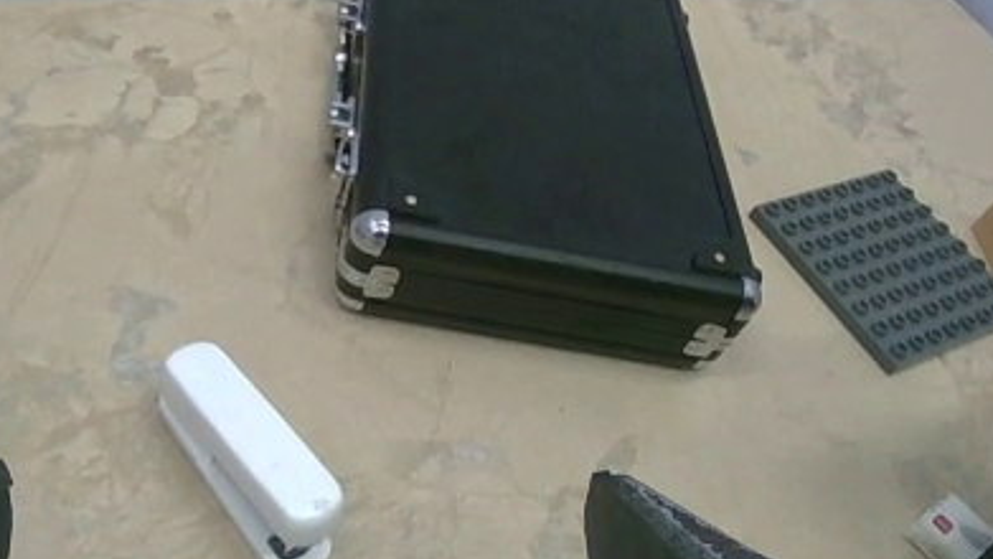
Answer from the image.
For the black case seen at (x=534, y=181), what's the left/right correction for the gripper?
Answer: 10.2 cm right.
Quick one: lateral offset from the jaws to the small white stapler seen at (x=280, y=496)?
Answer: Maybe 1.8 cm left.
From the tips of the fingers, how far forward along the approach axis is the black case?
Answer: 30.6 cm in the pointing direction.
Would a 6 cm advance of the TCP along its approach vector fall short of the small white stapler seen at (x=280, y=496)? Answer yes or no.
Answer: yes
